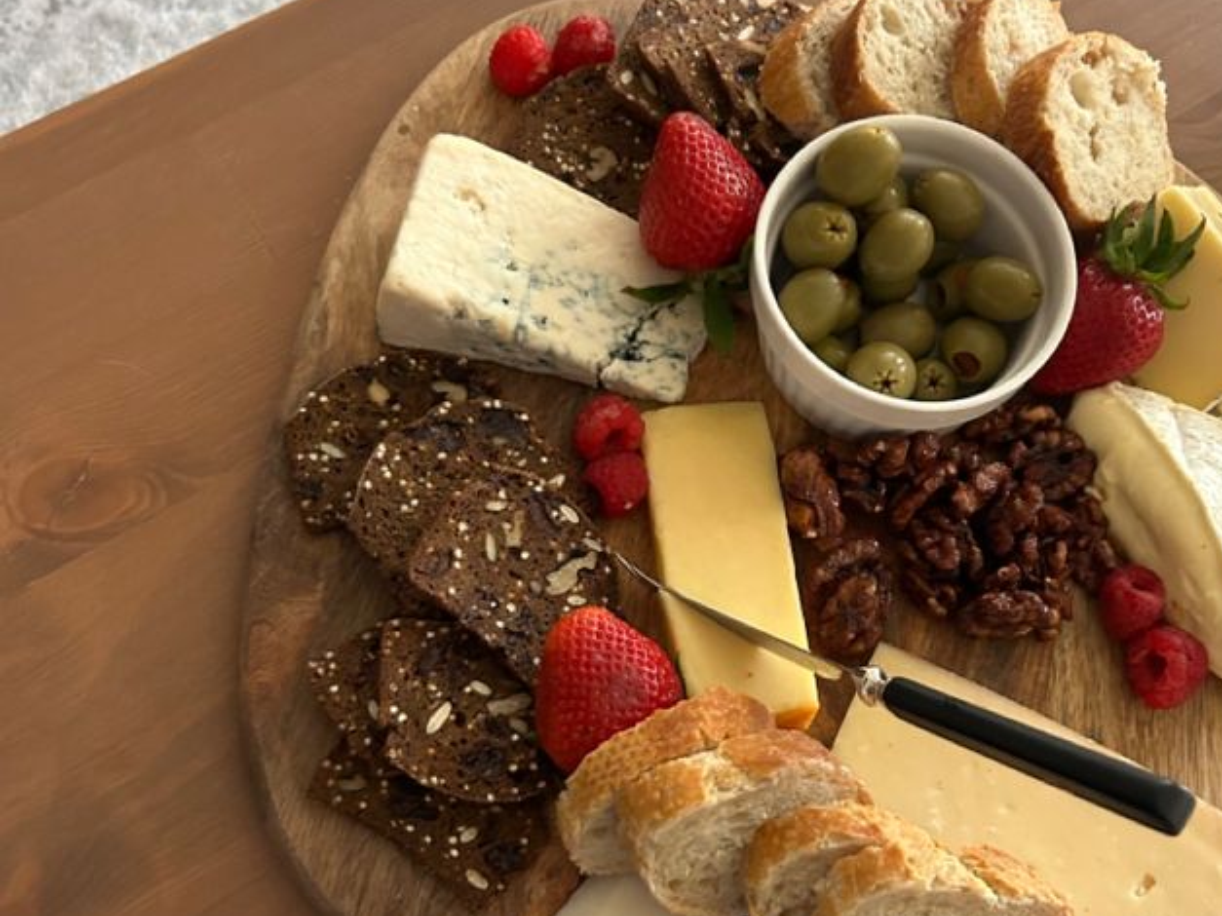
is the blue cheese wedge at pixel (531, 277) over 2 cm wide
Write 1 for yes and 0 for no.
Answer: 1
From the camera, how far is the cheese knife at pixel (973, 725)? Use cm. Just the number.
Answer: 61.2
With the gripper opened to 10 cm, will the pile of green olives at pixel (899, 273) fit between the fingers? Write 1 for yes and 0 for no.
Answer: 1
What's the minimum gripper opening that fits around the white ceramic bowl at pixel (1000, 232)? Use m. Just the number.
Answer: 0.096
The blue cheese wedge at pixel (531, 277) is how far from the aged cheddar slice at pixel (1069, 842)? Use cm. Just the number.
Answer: 23.4
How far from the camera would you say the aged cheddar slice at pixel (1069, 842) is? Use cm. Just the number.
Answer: 65.5
